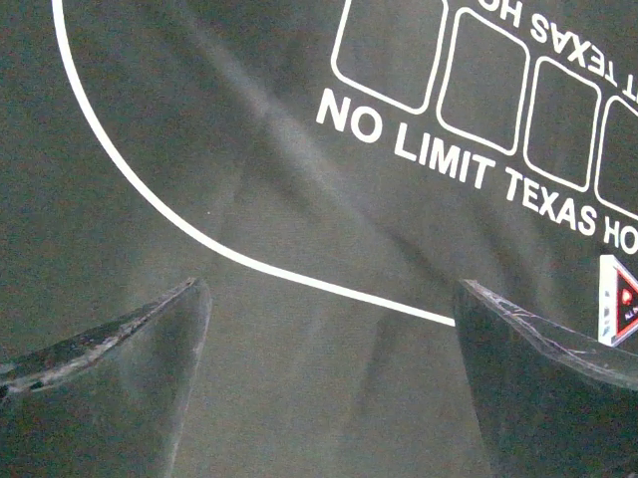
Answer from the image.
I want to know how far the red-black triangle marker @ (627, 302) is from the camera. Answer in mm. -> 323 mm
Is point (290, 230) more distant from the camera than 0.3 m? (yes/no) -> no
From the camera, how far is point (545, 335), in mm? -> 92 mm
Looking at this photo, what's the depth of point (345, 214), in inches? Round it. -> 10 in
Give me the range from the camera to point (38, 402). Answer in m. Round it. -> 0.07 m
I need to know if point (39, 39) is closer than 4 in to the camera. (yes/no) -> no
